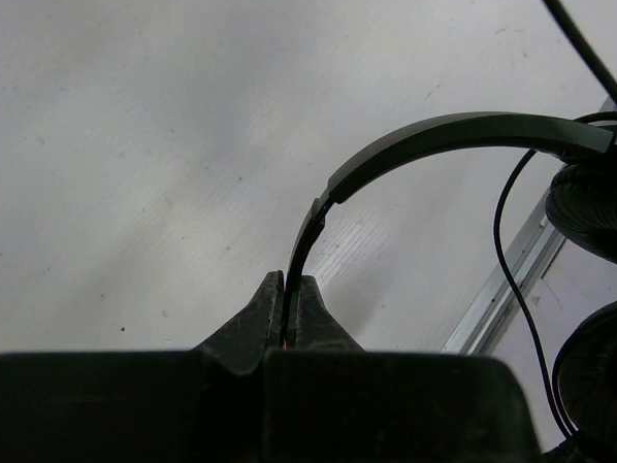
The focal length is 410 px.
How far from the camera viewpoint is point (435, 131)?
110 mm

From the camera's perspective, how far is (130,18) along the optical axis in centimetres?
30.6

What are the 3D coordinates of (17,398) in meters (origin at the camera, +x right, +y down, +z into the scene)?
(-0.024, 0.014, 0.032)

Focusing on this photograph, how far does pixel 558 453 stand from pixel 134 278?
26.8 cm

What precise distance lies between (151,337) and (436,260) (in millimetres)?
246

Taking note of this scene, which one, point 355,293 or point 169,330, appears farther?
point 355,293

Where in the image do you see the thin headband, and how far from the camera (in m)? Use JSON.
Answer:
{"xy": [440, 142], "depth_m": 0.110}

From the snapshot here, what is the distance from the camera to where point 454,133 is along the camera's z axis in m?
0.109

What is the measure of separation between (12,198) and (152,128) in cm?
10.5

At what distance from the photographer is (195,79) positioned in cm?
31.6

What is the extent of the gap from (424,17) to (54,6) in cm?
31.0

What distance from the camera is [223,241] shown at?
12.25 inches

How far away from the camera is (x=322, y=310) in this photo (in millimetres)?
106

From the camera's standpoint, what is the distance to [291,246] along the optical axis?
326 mm

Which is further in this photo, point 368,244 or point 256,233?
point 368,244

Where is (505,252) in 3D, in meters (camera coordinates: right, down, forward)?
(0.188, 0.020, 0.386)

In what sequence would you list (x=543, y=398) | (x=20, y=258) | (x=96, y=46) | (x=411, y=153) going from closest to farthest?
(x=411, y=153)
(x=20, y=258)
(x=96, y=46)
(x=543, y=398)

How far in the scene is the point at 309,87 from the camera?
343 mm
